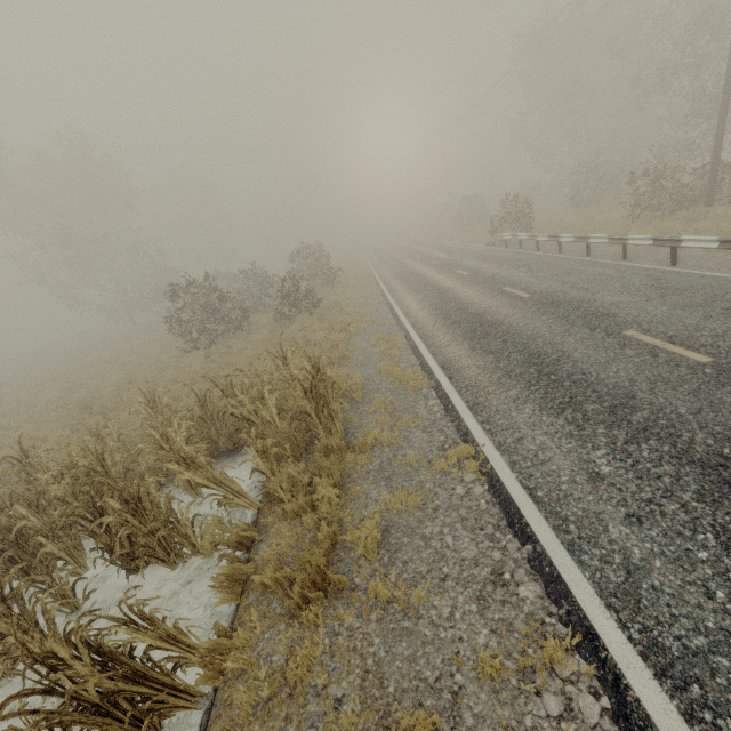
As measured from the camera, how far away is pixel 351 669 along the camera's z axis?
3305mm

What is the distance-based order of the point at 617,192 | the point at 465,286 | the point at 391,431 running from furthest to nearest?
the point at 617,192, the point at 465,286, the point at 391,431

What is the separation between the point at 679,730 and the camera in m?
2.31

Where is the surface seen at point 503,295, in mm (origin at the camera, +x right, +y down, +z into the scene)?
(4481, -2287, 11898)

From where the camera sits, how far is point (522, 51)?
3206 cm

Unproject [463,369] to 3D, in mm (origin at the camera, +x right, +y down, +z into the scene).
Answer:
(2109, 86, 7895)

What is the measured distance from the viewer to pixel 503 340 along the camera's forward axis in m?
8.55

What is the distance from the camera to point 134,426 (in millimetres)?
10656

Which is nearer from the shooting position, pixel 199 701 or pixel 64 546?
pixel 199 701

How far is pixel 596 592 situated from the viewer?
10.4 feet

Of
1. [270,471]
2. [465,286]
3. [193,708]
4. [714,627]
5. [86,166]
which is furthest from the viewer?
[86,166]

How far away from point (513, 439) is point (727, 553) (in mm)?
2456

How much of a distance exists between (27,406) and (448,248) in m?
26.8

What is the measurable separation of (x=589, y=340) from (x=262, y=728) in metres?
7.65

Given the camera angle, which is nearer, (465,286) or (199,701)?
(199,701)

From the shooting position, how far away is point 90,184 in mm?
32906

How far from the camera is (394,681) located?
123 inches

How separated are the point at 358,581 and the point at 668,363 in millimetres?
5723

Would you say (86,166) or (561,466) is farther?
(86,166)

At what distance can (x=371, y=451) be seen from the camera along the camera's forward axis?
6.36 m
